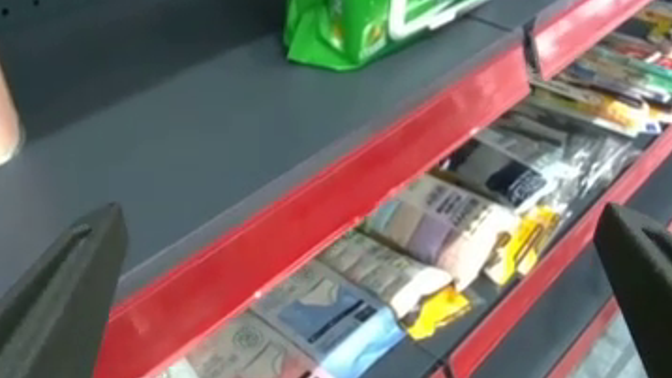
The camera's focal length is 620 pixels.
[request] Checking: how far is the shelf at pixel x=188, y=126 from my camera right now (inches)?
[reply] About 14.9in.
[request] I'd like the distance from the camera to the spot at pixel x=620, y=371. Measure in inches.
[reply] About 50.9in.
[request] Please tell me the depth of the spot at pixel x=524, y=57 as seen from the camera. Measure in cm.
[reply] About 49.0cm.
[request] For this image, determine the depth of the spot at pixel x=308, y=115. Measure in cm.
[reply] About 38.4cm.
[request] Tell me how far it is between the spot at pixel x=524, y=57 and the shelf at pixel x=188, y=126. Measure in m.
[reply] About 0.269m.
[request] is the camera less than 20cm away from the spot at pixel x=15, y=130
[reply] No.
